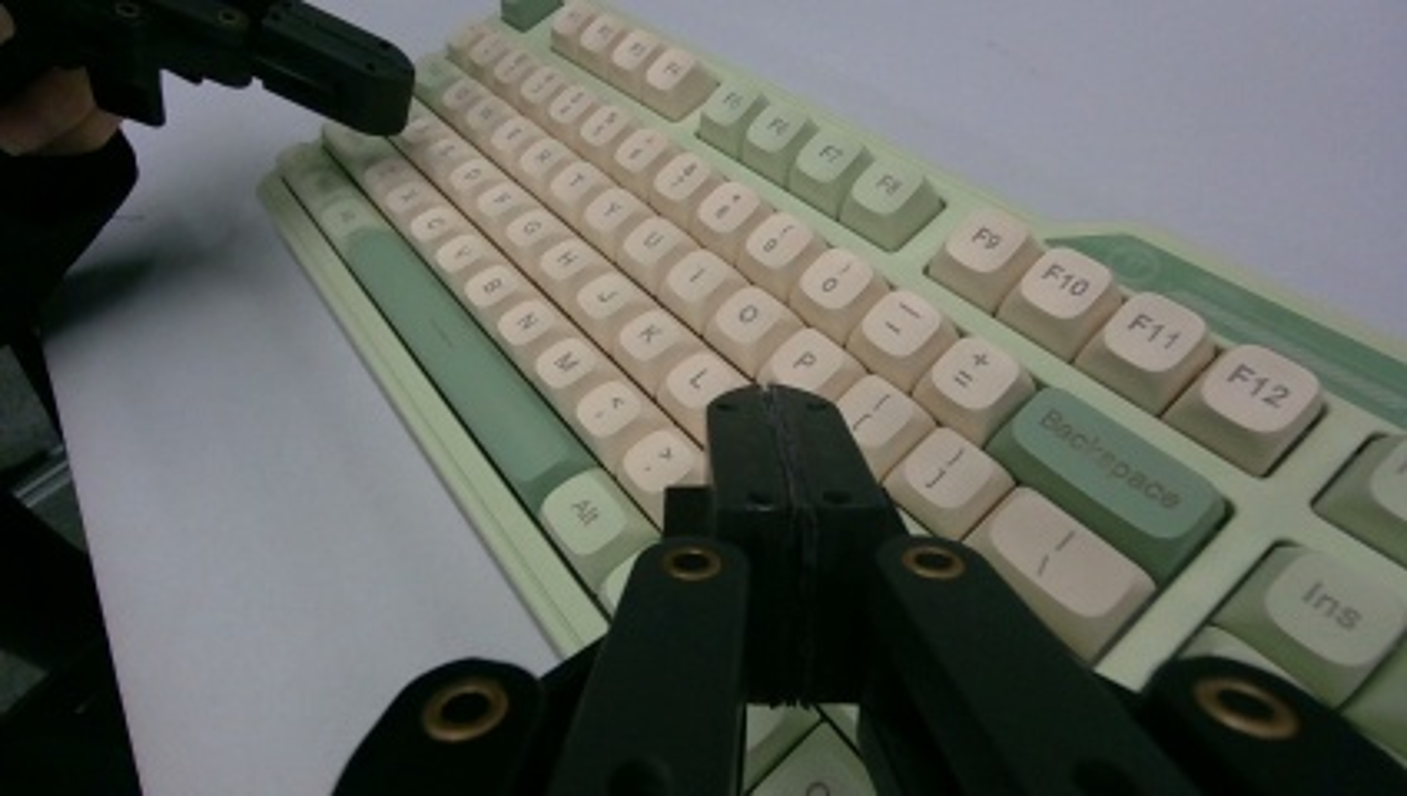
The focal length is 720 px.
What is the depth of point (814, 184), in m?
0.177
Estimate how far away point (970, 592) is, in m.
0.064
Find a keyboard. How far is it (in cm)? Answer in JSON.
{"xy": [628, 240], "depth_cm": 18.6}
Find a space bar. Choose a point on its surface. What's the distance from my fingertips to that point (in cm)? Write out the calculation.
Where the fingertips would meet: pixel (758, 453), depth ≈ 11.2 cm
Space bar: pixel (525, 439), depth ≈ 16.1 cm
Ahead = object depth - fingertip depth = 16.1 - 11.2 = 4.9 cm
Right of the fingertips ≈ -4.8 cm
Down from the fingertips ≈ 0.1 cm
Total distance = sqrt(ahead^2 + right^2 + down^2) = sqrt(4.9^2 + (-4.8)^2 + 0.1^2) = 6.9 cm
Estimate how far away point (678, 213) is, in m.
0.188
